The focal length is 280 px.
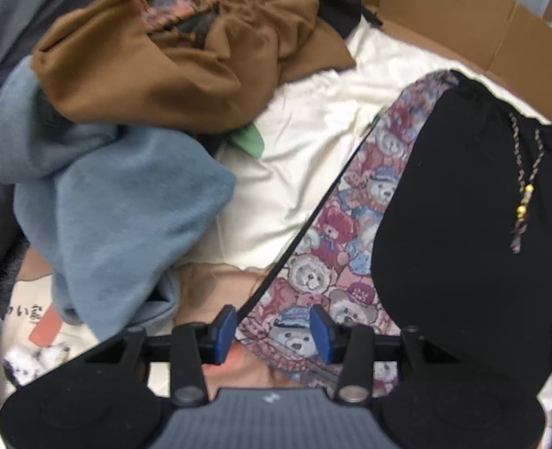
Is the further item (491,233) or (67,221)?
(491,233)

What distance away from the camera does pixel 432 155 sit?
27.8cm

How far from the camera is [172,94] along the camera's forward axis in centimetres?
17.9

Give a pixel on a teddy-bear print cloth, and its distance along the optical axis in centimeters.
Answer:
(335, 266), 23.5 centimeters

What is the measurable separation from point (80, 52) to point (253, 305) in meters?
0.252

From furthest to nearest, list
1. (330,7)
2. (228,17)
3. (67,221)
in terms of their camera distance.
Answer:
(330,7)
(228,17)
(67,221)

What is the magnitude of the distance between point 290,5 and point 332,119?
0.183 meters

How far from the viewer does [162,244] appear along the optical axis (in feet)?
0.654

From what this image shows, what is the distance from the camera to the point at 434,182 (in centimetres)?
26.4

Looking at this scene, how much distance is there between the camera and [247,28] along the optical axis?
0.276m

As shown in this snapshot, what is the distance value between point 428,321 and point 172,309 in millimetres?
218

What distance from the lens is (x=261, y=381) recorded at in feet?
0.632

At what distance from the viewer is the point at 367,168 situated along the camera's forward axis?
0.275m

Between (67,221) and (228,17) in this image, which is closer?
(67,221)

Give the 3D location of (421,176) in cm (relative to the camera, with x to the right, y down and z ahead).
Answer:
(15.6, -5.3, 26.7)

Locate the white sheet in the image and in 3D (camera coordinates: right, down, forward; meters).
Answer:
(305, 149), at (0.031, -0.079, 0.283)

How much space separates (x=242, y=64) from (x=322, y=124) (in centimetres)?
11.5

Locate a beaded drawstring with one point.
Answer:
(524, 190)

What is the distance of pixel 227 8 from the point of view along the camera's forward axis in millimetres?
284

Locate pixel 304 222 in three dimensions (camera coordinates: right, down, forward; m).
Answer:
(0.027, -0.002, 0.265)
